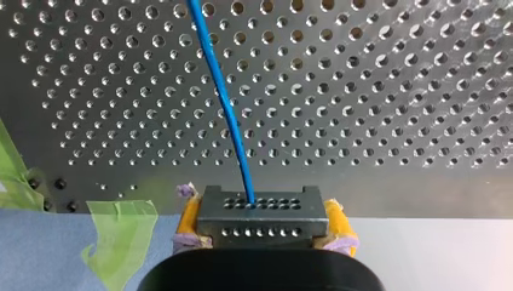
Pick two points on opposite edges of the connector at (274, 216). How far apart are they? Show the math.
Actual size ≈ 4.5 cm
Edges: (197, 216), (327, 217)
Size in pixels = √((327 − 197)² + (217 − 216)²) = 130 px
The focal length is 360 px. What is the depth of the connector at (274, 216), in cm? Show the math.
Distance from the camera = focal length × actual size / size in pixels = 360 × 4.5 / 130 = 12.5 cm
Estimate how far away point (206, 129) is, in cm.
30.7
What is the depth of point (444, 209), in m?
0.337
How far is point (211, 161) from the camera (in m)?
0.328
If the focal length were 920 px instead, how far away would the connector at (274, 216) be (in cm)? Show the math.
Distance from the camera = focal length × actual size / size in pixels = 920 × 4.5 / 130 = 31.8 cm
